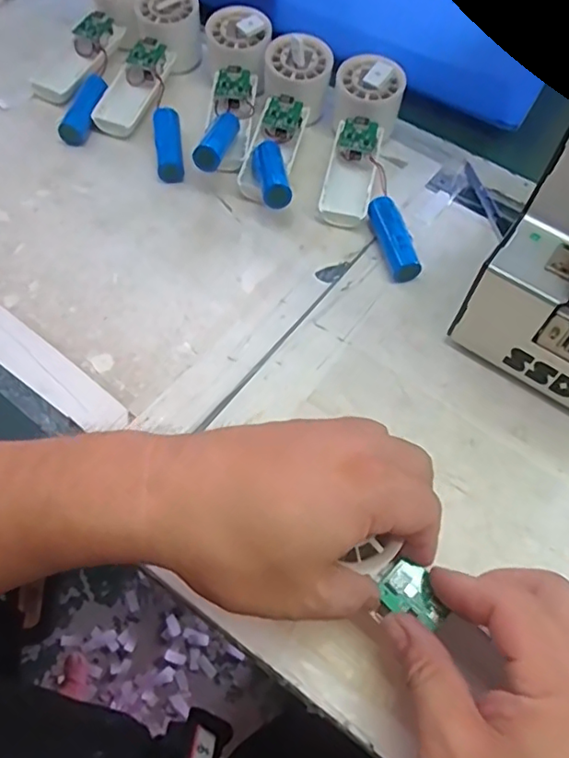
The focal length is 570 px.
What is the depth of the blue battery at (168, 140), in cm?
47.9
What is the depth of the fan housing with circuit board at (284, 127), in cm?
46.8
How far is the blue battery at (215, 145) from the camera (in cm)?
46.5
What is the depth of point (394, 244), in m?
0.436
